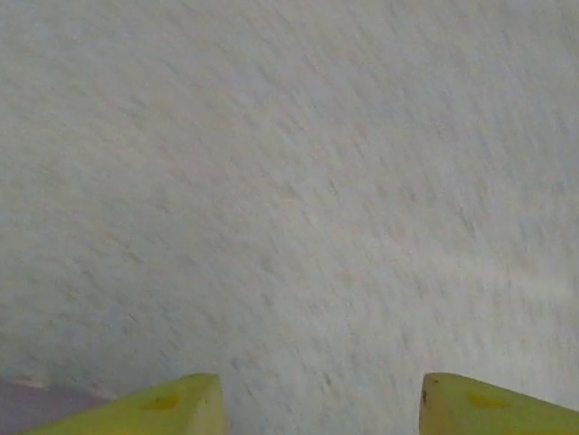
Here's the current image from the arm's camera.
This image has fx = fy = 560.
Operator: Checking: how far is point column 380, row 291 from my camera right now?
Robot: The camera is 29.2cm from point column 380, row 291.
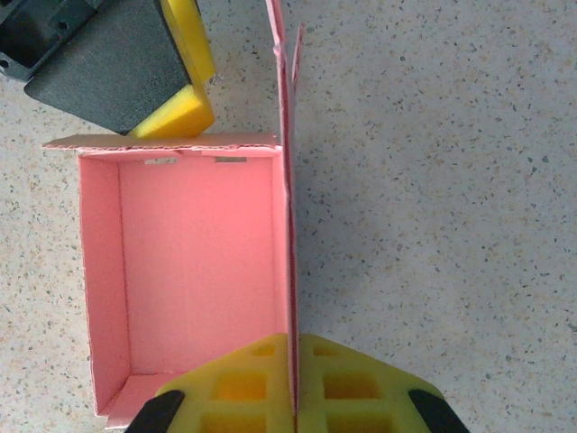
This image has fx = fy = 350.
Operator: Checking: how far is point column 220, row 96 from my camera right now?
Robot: The camera is 23.8cm from point column 220, row 96.
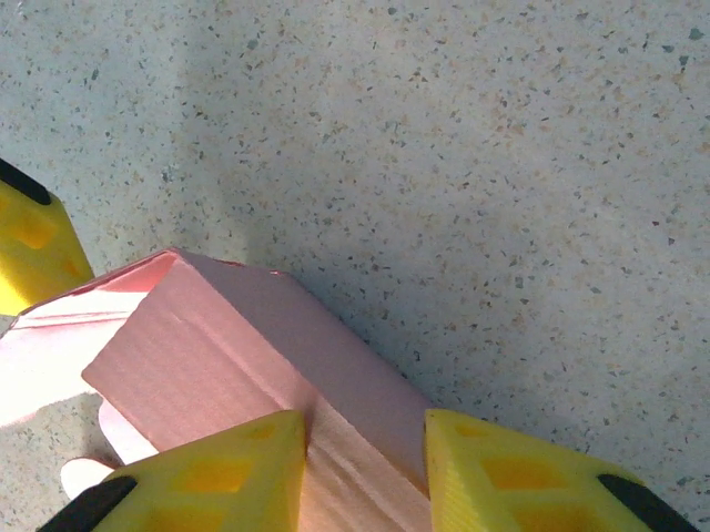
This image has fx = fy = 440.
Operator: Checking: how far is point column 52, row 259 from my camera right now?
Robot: The camera is 12.8cm from point column 52, row 259.
